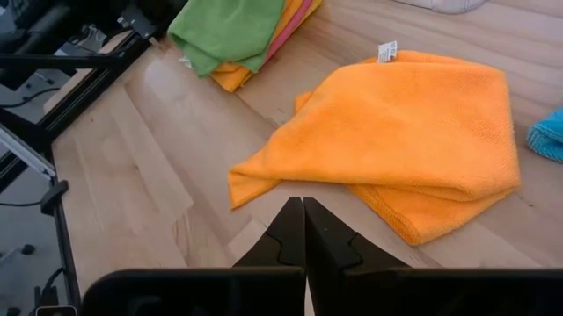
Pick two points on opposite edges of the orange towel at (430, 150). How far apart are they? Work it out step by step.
Physical size ≈ 20.9 cm
Edges: (288, 121), (517, 169)
Size in pixels = √((517 - 288)² + (169 - 121)²) = 234 px
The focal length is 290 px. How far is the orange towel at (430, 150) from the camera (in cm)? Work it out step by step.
Depth = focal length × physical size / size in pixels = 290 × 20.9 / 234 = 25.9 cm
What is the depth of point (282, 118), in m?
0.363
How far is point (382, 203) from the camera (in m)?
0.259
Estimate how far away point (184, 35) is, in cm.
40.9
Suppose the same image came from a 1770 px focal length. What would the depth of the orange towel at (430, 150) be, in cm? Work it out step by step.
Depth = focal length × physical size / size in pixels = 1770 × 20.9 / 234 = 158.1 cm
